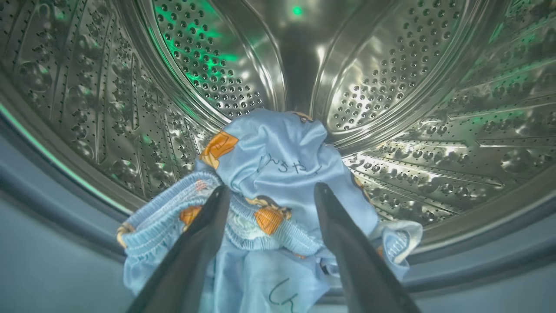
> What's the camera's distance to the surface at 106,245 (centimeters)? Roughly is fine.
The depth is 13 centimeters.
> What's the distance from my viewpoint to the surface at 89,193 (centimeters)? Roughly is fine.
It's 14 centimeters away.
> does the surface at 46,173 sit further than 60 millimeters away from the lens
yes
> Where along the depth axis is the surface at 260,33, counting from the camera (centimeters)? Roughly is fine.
Maybe 29 centimeters.
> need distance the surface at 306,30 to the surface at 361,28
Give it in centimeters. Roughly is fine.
approx 8 centimeters
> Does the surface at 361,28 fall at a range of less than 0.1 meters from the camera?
no
